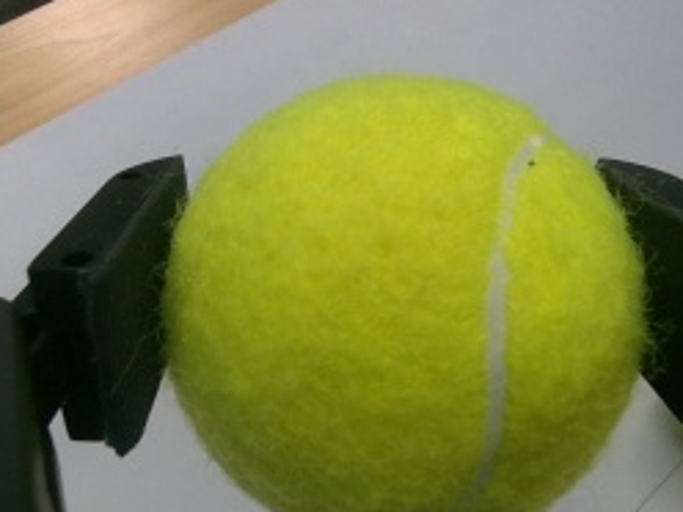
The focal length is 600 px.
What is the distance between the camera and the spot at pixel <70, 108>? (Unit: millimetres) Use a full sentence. Seen from the camera, the spot at pixel <70, 108> lies at a depth of 331 mm.
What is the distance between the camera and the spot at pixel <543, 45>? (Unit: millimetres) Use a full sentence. Seen from the camera, the spot at pixel <543, 45> lies at a depth of 327 mm.
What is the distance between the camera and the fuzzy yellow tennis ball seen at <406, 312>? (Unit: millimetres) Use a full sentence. Seen from the camera, the fuzzy yellow tennis ball seen at <406, 312> lies at a depth of 53 mm.
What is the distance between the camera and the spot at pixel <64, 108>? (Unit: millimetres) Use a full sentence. Seen from the camera, the spot at pixel <64, 108> lies at a depth of 331 mm.
